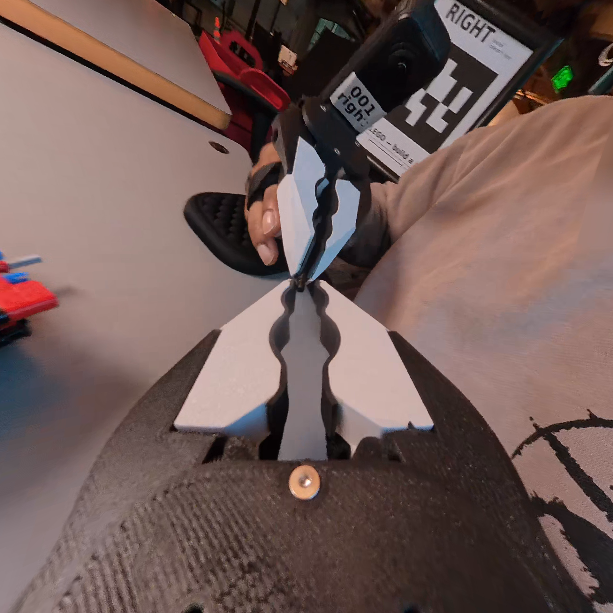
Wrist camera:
1. camera to point x=265, y=340 distance pls
Measure in centimeters. Digits only.
9.1
2. Camera-to-point x=38, y=380 range in centimeters? Digits only.
12.7
3. So is point x=287, y=240 further from the camera than 28 cm, would you say?
No
4. Given 50 cm, is point x=381, y=307 nearer the camera than that?
Yes
5. ok so point x=545, y=221 and point x=406, y=160, which one is further away from the camera in this shot
point x=406, y=160
6. Could you estimate how far point x=586, y=89 is from the camera in centimeters? Digits only.
326.0
7. How far is point x=287, y=240 located from point x=406, y=160 in centimeters? Digits only.
55.0
